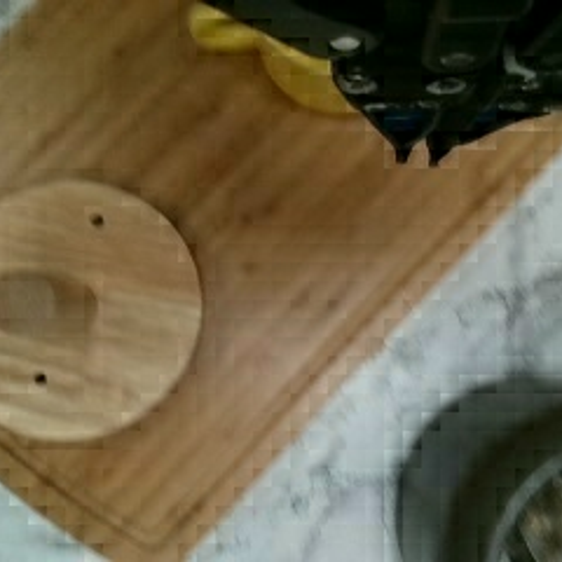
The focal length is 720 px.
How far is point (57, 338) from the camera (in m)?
0.38
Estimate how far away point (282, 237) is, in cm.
41.2
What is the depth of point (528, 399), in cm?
33.8
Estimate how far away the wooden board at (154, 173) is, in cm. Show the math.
Physical size ~ 28.3 cm
Edge pixels: (7, 37), (360, 363)
Size in pixels = sqrt((360 - 7)**2 + (363 - 37)**2) = 481 px
Depth = focal length * physical size / size in pixels = 720 * 28.3 / 481 = 42.4 cm
